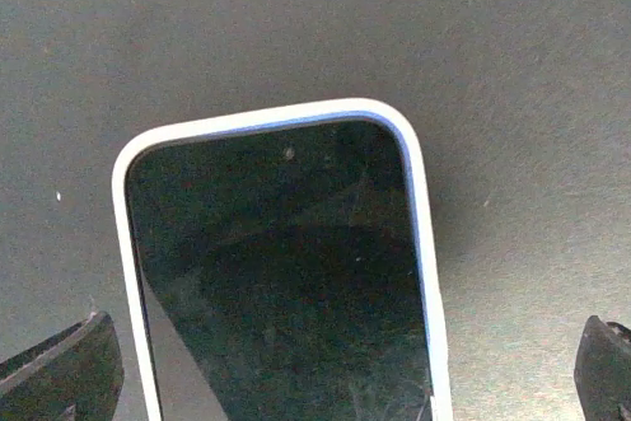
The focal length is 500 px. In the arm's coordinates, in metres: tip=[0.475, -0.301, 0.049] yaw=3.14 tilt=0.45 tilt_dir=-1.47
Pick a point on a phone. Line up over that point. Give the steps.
Phone: pixel (274, 228)
Going straight down, the gripper lands at: (353, 313)
Offset right in the image ≈ -0.019 m
Offset up in the image ≈ 0.021 m
Image right, in the arm's axes = (cos(yaw), sin(yaw)) = (cos(3.14), sin(3.14)) = (-1.000, 0.002)
Image up, in the arm's axes = (-sin(yaw), cos(yaw)) = (-0.002, -1.000)
Move = offset right × image right + offset up × image up = -0.019 × (-1.000, 0.002) + 0.021 × (-0.002, -1.000) = (0.019, -0.021) m
Goal = tip + move = (0.475, -0.301) + (0.019, -0.021) = (0.494, -0.322) m
Length of the move = √(0.019² + (-0.021)²) = 0.028 m
Lined up already (within 0.02 m)? 0.028 ≥ 0.02, so no
